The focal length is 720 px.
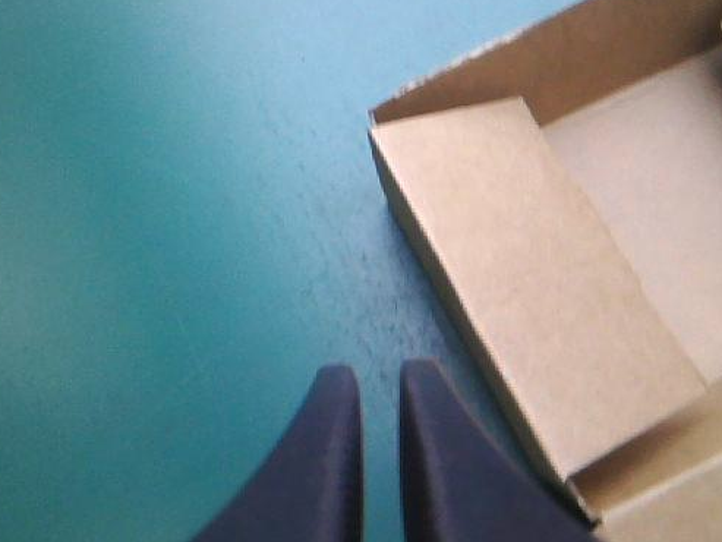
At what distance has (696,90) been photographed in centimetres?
42.7

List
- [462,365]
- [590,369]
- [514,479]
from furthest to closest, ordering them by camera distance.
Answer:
[462,365] → [590,369] → [514,479]

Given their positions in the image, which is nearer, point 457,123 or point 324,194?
point 457,123

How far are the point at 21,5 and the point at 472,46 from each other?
31.4cm

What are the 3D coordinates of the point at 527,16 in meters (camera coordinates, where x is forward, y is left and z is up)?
(0.461, -0.108, 0.165)

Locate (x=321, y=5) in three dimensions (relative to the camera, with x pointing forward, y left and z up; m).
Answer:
(0.478, 0.027, 0.179)

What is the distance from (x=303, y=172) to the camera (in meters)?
0.45

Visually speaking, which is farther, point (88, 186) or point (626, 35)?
point (88, 186)

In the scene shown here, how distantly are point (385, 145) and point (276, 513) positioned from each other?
26.1cm

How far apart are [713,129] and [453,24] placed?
0.17m

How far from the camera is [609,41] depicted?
364mm

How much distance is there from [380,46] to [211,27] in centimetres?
11.6

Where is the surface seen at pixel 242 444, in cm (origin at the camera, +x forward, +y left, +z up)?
(41.9, 6.7, -9.8)

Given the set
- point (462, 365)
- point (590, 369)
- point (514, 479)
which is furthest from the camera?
point (462, 365)

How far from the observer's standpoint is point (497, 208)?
0.33 metres

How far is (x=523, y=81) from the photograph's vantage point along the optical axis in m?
0.36

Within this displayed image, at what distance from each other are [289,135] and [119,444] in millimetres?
210

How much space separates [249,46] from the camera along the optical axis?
0.48 meters

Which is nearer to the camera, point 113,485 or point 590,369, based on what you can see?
point 590,369

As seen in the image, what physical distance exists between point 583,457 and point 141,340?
26.8cm

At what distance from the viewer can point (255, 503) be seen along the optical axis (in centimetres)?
8.0

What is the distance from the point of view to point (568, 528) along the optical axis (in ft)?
0.24

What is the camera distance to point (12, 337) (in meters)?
0.45
